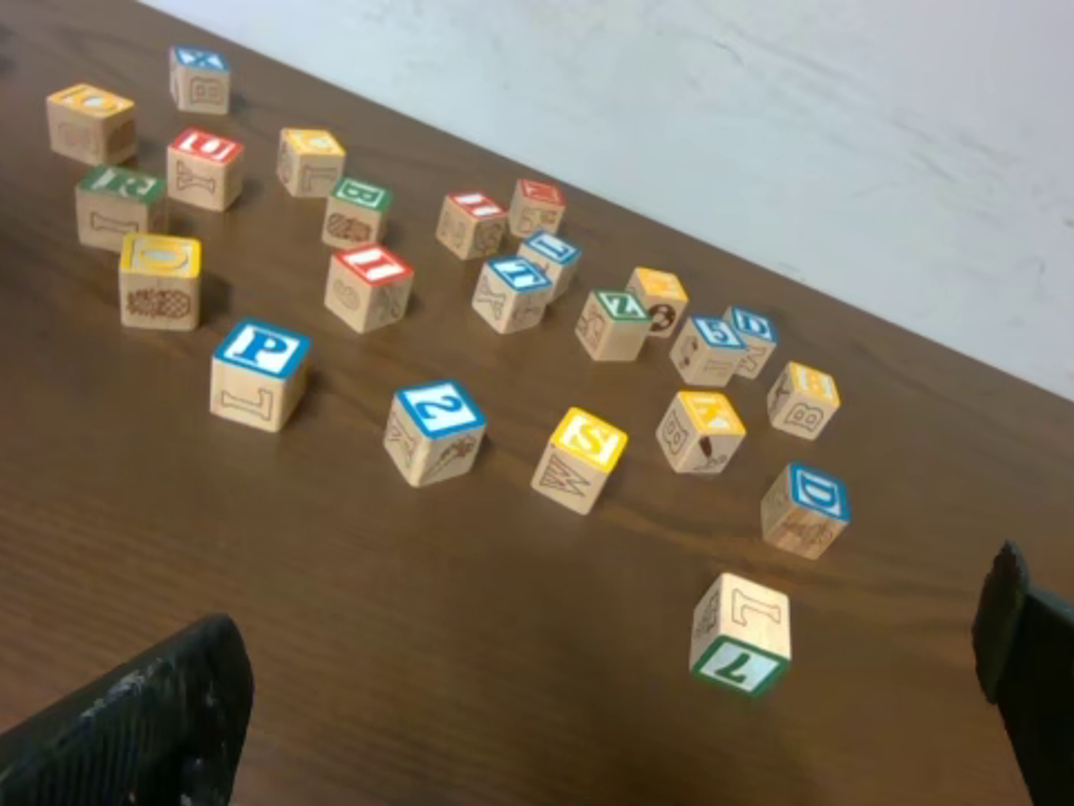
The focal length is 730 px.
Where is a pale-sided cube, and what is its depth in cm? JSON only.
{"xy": [437, 422], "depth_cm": 29.6}
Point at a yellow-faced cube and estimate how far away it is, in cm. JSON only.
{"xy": [587, 444], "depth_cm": 31.9}
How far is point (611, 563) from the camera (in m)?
0.317
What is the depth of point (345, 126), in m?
0.538
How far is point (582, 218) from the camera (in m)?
0.562
